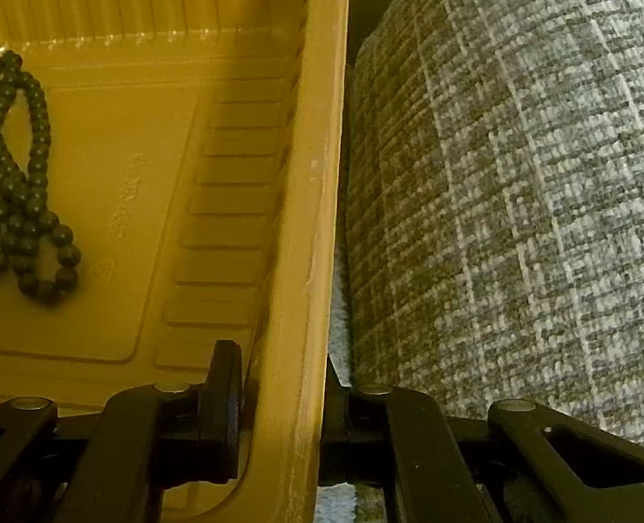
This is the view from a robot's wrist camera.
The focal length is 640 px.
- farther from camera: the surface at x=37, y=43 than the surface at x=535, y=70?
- Yep
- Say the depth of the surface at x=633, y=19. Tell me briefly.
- The surface at x=633, y=19 sits about 181mm away.
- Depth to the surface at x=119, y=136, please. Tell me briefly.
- The surface at x=119, y=136 sits about 253mm away.
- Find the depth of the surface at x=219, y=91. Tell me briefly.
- It's about 266mm away.
